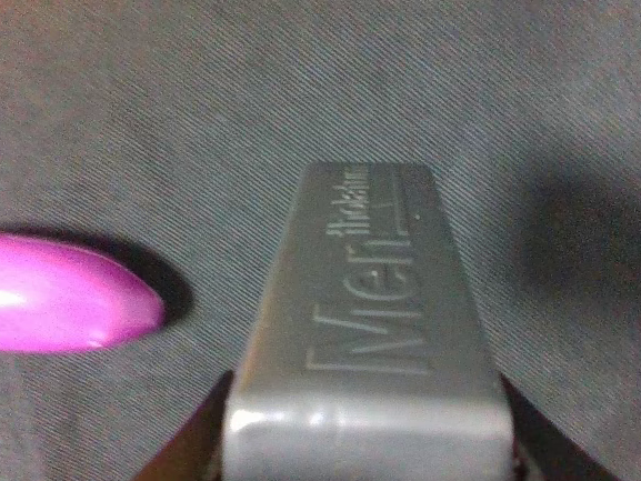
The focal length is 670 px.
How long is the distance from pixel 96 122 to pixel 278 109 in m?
0.08

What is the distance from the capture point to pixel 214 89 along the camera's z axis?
0.953 ft

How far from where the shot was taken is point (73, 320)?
0.28m

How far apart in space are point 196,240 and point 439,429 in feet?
0.78

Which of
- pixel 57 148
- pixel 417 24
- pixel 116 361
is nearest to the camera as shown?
pixel 417 24

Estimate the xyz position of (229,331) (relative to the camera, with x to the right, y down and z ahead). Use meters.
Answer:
(-0.043, 0.043, 0.318)

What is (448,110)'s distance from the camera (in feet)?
0.94

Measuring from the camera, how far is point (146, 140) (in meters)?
0.30

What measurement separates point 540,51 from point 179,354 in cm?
21.1

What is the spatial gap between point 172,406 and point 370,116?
169 millimetres

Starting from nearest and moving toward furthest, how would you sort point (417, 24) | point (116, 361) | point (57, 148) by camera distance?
point (417, 24), point (57, 148), point (116, 361)

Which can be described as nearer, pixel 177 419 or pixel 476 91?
pixel 476 91

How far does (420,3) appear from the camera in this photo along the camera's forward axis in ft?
0.91

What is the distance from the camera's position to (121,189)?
0.996ft

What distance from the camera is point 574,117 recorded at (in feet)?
0.93

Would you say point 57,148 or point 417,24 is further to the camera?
point 57,148

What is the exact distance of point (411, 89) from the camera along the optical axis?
11.23 inches

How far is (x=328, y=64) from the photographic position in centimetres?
28.5

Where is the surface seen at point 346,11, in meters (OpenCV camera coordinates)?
(0.011, -0.095, 0.279)

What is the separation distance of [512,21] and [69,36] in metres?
0.18

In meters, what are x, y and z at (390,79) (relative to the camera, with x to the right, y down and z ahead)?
(0.030, -0.068, 0.285)
